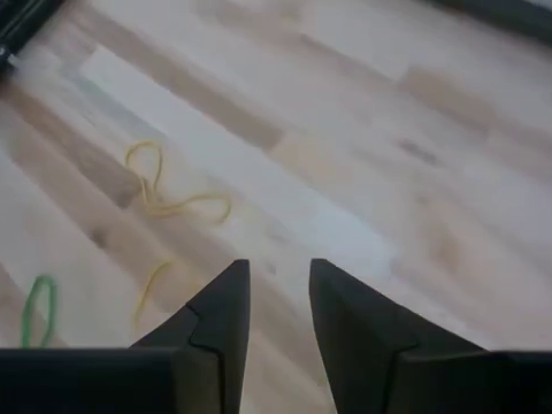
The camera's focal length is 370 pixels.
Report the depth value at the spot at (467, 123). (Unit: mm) The depth is 345 mm.
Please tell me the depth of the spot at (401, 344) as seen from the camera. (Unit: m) I'd estimate 0.06 m.
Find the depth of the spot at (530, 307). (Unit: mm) Depth: 296 mm.
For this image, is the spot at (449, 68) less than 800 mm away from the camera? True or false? true
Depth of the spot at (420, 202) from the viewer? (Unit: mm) About 331 mm from the camera.
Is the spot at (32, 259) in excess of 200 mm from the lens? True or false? true
